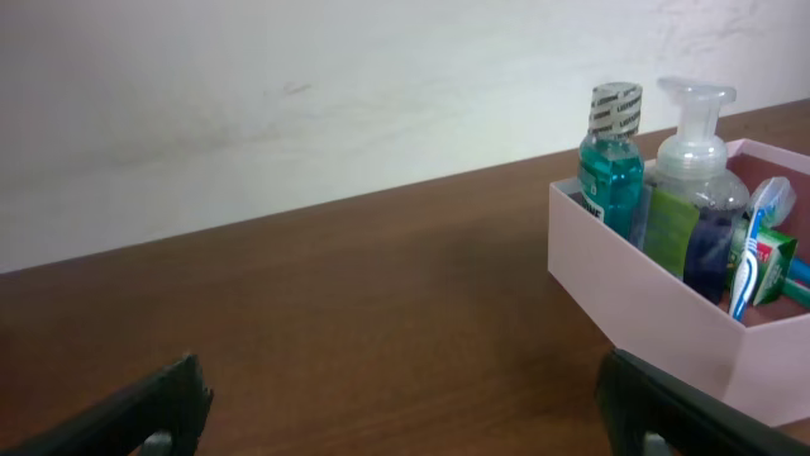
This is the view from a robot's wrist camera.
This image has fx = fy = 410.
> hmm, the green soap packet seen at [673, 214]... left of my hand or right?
Should be right.
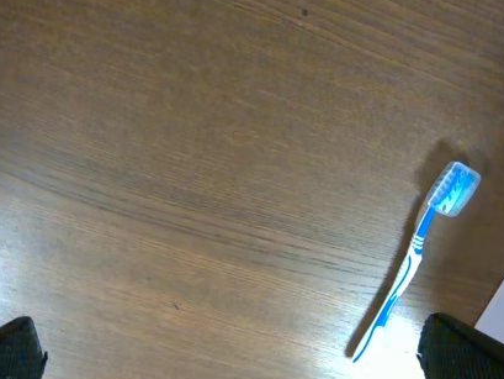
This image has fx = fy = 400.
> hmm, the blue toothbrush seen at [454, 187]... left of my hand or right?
Should be right.
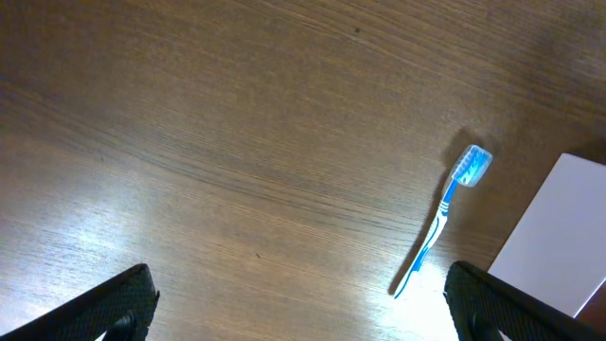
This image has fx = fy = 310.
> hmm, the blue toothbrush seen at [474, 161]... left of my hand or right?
Should be right.
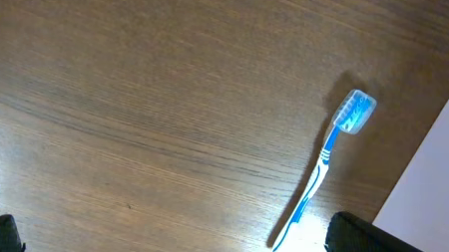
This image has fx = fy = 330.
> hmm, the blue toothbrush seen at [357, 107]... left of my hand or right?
Should be right.
